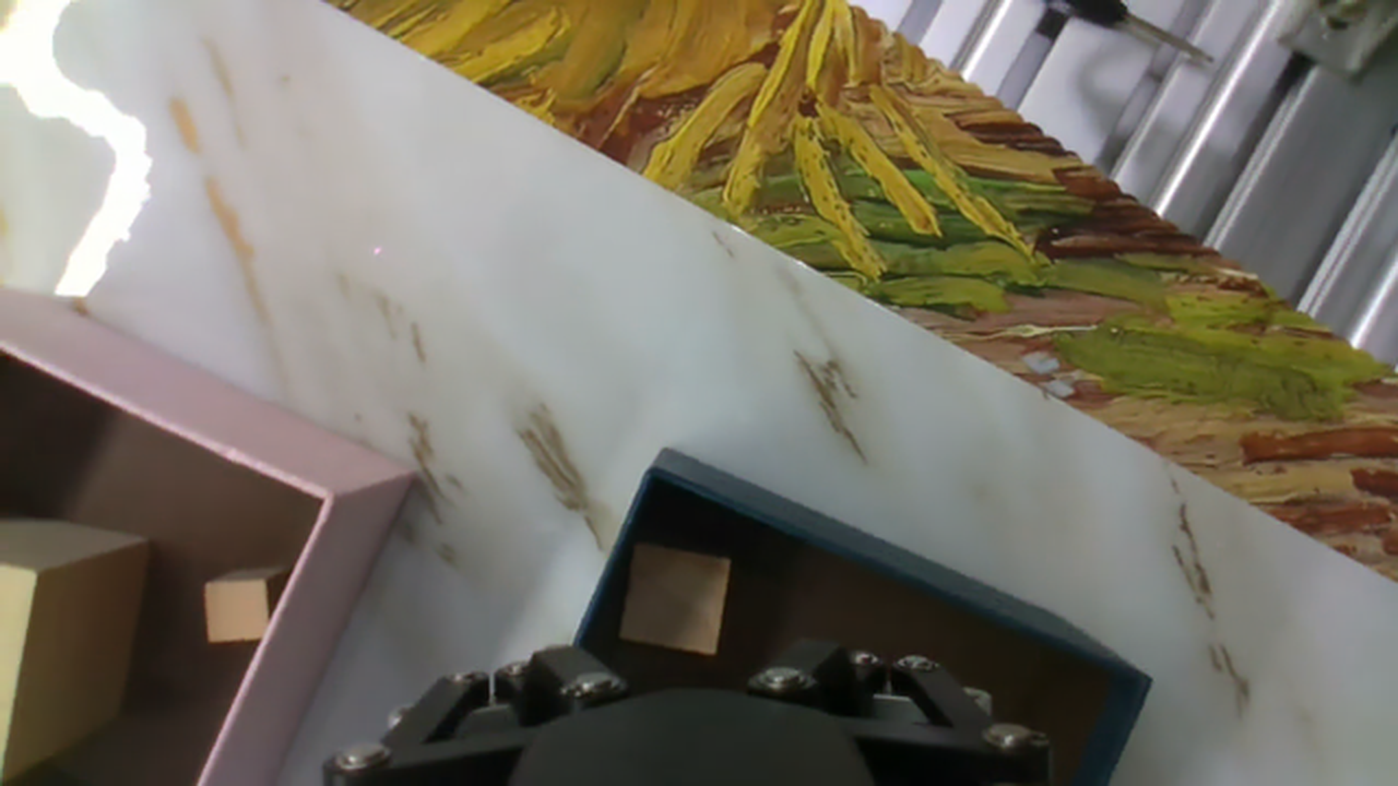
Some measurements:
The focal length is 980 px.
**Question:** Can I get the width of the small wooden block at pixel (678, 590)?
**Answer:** I'd estimate 30 millimeters.

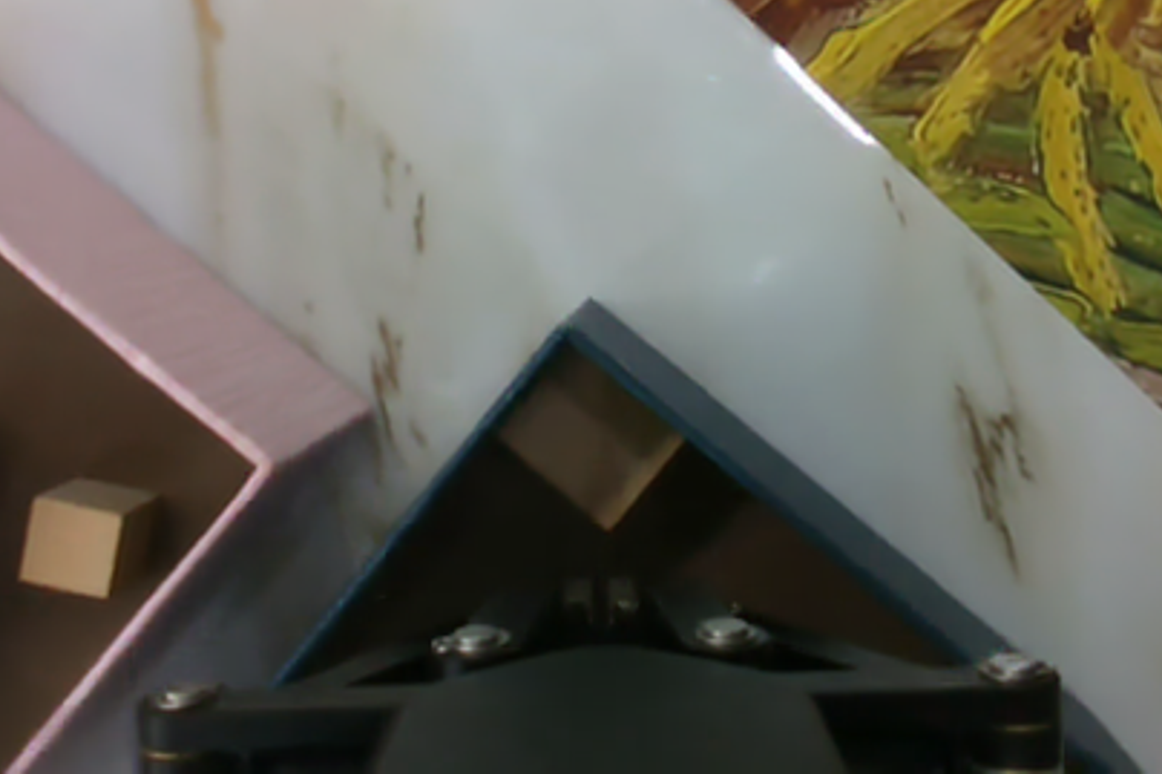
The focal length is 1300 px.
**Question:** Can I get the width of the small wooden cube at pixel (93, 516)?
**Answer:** I'd estimate 25 millimeters.

